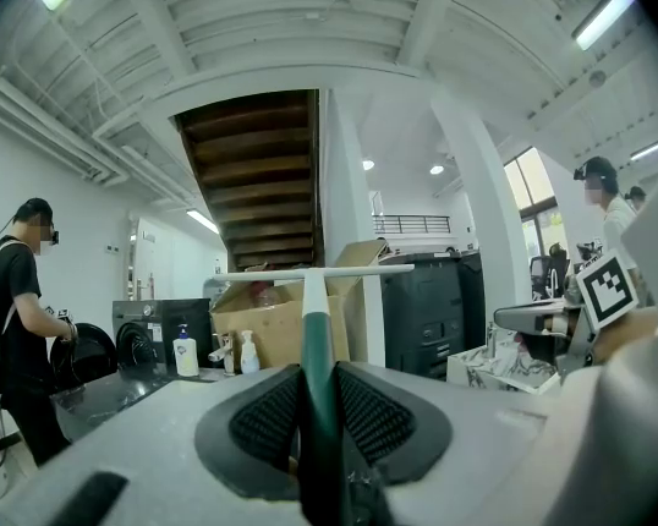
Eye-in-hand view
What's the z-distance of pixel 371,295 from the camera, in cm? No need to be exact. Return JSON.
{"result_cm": 94}

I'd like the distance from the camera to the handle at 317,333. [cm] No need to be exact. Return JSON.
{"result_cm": 11}

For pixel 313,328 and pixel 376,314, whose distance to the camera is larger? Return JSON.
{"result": "pixel 376,314"}

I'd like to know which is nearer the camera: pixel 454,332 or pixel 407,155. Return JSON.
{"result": "pixel 454,332"}

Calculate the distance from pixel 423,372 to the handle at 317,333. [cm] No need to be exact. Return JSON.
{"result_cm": 120}

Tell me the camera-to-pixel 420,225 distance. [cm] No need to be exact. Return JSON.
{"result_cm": 604}

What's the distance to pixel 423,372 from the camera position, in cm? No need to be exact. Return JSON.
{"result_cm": 96}

